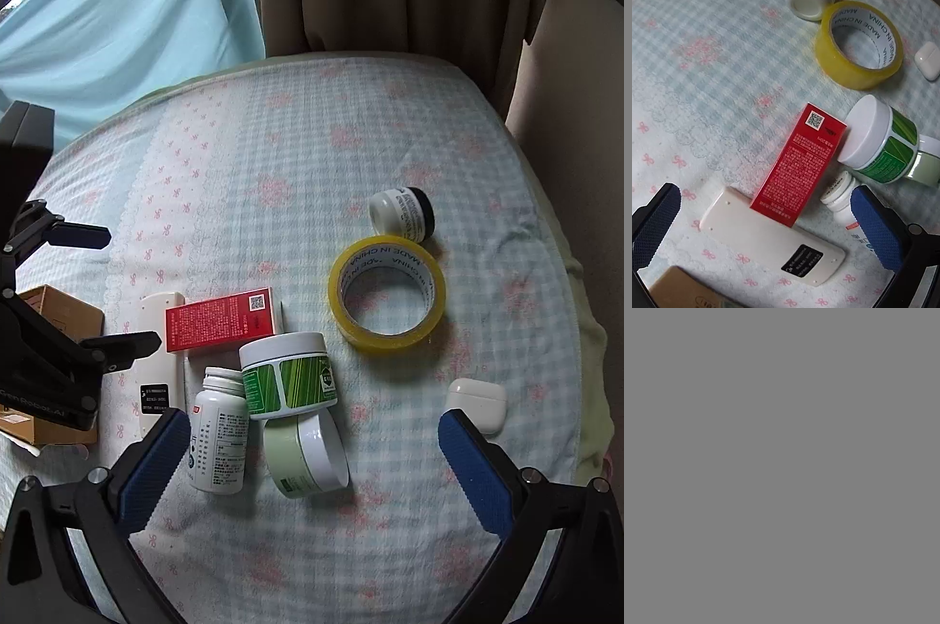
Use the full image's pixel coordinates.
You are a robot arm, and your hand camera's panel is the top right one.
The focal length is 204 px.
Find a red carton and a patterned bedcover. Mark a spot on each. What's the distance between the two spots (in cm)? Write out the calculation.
Red carton: pixel (796, 164), depth ≈ 16.6 cm
Patterned bedcover: pixel (641, 65), depth ≈ 22.7 cm
Gap in the image plane ≈ 22.5 cm
Depth gap = 22.7 - 16.6 = 6.1 cm
Straight-line distance = sqrt(gap in the image plane^2 + depth gap^2) = sqrt(22.5^2 + 6.1^2) = 23.3 cm
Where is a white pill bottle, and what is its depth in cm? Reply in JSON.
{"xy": [839, 194], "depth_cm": 17.9}
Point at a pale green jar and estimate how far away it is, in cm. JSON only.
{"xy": [928, 161], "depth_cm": 14.3}
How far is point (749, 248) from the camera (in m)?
0.195
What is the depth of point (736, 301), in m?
0.186
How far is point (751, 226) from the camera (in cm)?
19.8
